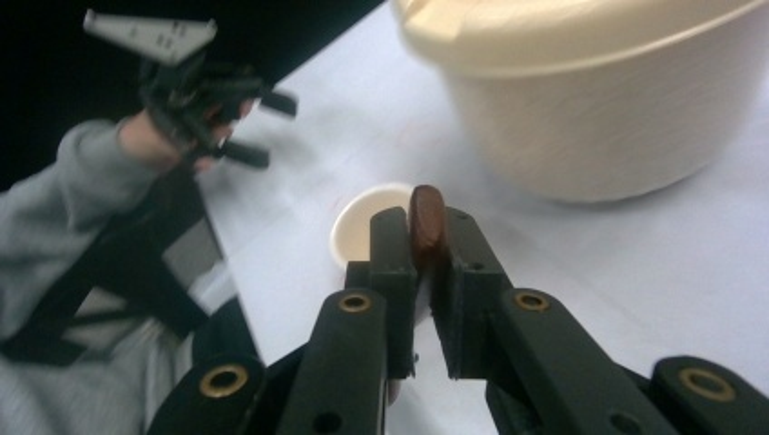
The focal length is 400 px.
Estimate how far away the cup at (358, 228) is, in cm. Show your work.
Actual size ≈ 6.1 cm
Opposite edges: (333, 260), (396, 183)
Size in pixels = √((396 − 333)² + (260 − 183)²) = 99 px
Distance from the camera = focal length × actual size ÷ size in pixels = 400 × 6.1 ÷ 99 = 24.6 cm
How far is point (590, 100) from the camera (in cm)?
17.5
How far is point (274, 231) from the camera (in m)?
0.38
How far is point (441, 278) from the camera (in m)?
0.09
